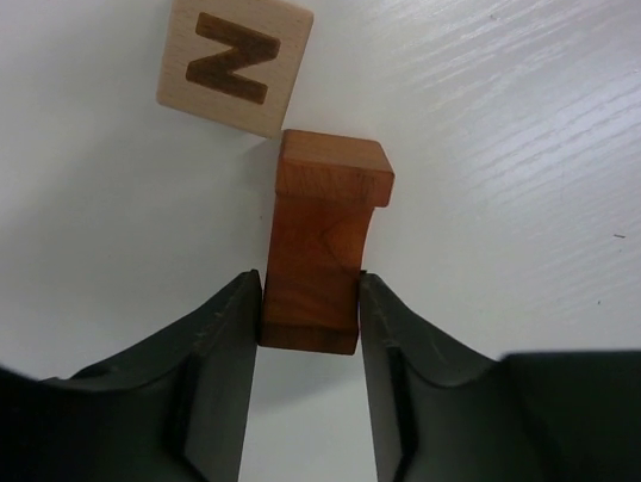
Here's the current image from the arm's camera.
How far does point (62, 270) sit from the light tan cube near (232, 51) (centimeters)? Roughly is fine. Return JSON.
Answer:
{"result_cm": 10}
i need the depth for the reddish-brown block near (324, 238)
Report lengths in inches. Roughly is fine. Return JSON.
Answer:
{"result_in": 6}
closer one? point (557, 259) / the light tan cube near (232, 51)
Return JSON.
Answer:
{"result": "light tan cube near (232, 51)"}
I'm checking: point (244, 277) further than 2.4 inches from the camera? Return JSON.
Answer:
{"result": true}
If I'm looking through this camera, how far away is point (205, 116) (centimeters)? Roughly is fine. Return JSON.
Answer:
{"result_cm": 11}
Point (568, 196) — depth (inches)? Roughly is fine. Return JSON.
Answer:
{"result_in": 6}
